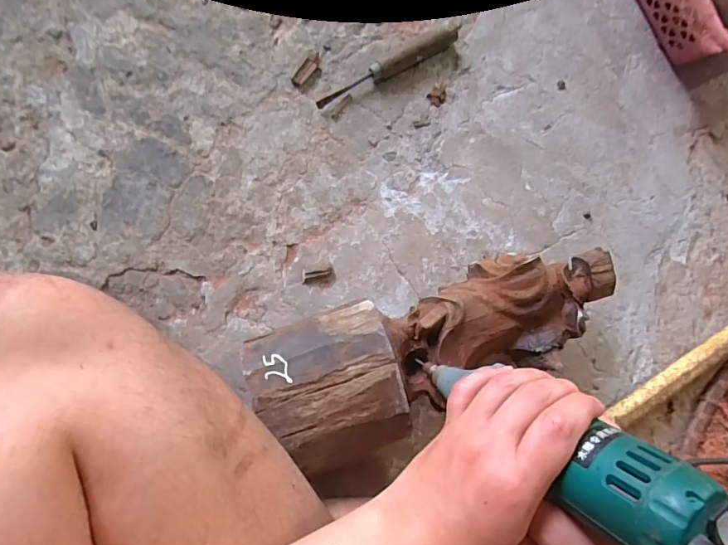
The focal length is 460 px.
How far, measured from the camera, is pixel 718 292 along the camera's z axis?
1.752ft

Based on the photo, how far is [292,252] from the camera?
0.48 m

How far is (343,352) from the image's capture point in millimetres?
361

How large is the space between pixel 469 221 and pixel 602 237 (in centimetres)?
15.4

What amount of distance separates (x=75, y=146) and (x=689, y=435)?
71.1 cm

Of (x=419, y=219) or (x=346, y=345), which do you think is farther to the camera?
(x=419, y=219)

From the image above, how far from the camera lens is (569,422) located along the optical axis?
240mm

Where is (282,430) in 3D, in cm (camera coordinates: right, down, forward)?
(-6.2, 12.0, 35.0)

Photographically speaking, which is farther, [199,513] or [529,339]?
[529,339]

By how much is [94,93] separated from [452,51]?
1.242 ft

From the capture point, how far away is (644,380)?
0.51 m

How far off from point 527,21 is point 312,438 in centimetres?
49.4

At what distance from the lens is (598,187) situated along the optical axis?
515 millimetres

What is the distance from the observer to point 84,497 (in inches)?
8.44

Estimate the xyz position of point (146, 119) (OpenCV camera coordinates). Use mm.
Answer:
(-220, -154, 469)

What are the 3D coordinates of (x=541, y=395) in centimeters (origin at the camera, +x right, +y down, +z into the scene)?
(9.9, 6.8, 25.8)

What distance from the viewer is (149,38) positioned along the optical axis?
0.48 metres

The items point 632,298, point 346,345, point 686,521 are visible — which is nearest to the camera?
point 686,521

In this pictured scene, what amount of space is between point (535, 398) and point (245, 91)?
16.05 inches

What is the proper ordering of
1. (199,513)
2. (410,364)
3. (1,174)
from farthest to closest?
1. (1,174)
2. (410,364)
3. (199,513)

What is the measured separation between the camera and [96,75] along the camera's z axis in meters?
0.47

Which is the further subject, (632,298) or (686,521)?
(632,298)

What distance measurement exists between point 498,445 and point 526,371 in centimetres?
5.7
